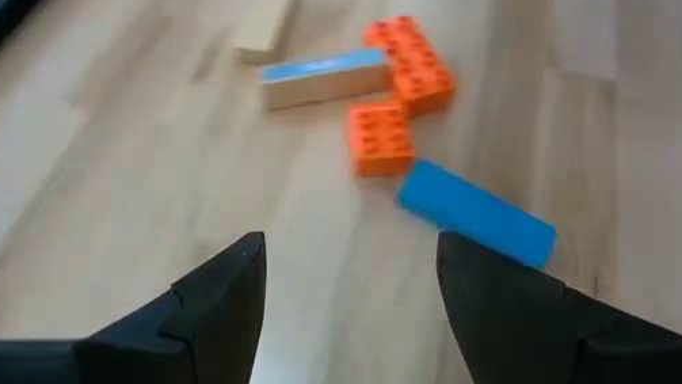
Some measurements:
the orange block at (380, 135), width
=> From the image, the width of the orange block at (380, 135) is estimated at 1.3 inches.
Guess how far the blue block at (446, 200) is from the lens.
=> Seen from the camera, the blue block at (446, 200) lies at a depth of 8.7 inches.
